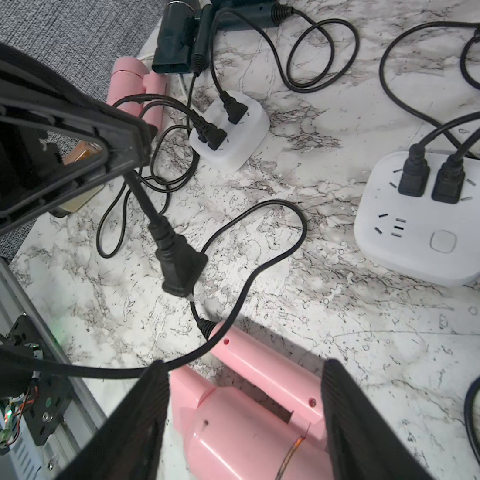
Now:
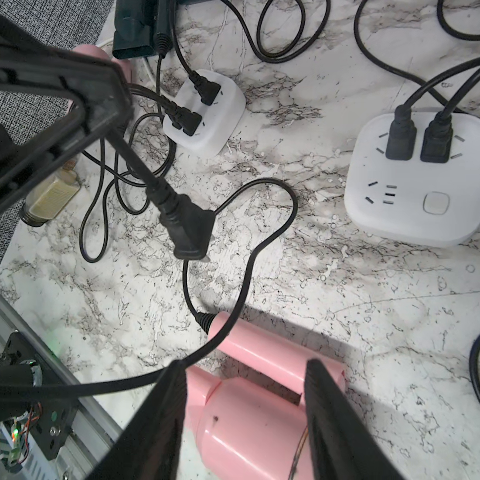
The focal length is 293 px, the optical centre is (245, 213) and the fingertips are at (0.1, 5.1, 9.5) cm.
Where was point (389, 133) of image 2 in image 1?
[403, 169]
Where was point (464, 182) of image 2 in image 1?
[473, 225]
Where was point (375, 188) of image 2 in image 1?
[384, 220]
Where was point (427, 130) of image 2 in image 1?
[440, 171]
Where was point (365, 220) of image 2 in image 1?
[373, 250]
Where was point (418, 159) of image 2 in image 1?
[429, 197]
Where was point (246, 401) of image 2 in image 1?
[238, 410]
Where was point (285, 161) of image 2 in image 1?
[301, 184]
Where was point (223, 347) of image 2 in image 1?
[220, 355]
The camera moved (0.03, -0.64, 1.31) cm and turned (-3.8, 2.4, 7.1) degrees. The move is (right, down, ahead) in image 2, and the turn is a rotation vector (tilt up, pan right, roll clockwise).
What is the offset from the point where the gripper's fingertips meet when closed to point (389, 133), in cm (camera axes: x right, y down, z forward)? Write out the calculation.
In image 1: (403, 169)
Lens distortion: small
Without the rotation = (403, 169) rotated by (3.8, -2.4, -7.1) degrees = (382, 132)
Disparity in x = 382 - 389 = -7 px, too small to triangulate
Depth by eye ≈ 23.0 cm
Right of the camera ≈ 11.3 cm
Down from the camera ≈ -5.8 cm
Offset = (right, down, depth) - fingertips = (11.3, -5.8, 23.0) - (0.1, 5.1, 9.5) = (11.2, -10.9, 13.5) cm
Would the fingertips close on that exact spot? no
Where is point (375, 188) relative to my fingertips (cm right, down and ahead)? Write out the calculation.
In image 1: (384, 220)
Lens distortion: small
Without the rotation = (384, 220) rotated by (3.8, -2.4, -7.1) degrees = (368, 184)
Disparity in x = 368 - 375 = -7 px, too small to triangulate
Depth by eye ≈ 24.6 cm
Right of the camera = (x - centre x) × depth / focal length = (375 - 245) × 24.6 / 293 = 10.9 cm
Down from the camera = (y - centre y) × depth / focal length = (188 - 213) × 24.6 / 293 = -2.1 cm
Offset = (right, down, depth) - fingertips = (10.9, -2.1, 24.6) - (0.1, 5.1, 9.5) = (10.8, -7.2, 15.1) cm
Would the fingertips close on that exact spot? no
